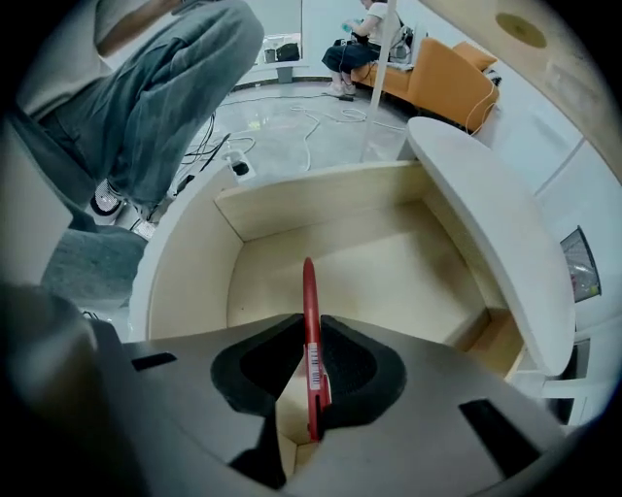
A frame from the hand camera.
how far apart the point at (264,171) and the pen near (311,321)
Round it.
Roughly 0.42 meters
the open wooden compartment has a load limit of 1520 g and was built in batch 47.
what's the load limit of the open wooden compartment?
its load limit is 1520 g.
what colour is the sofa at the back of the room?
the sofa is orange.
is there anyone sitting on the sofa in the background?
yes, someone is sitting on the sofa.
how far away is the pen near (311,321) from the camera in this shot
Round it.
Roughly 0.10 meters
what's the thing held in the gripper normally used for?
it's a pen, so it's normally used for writing.
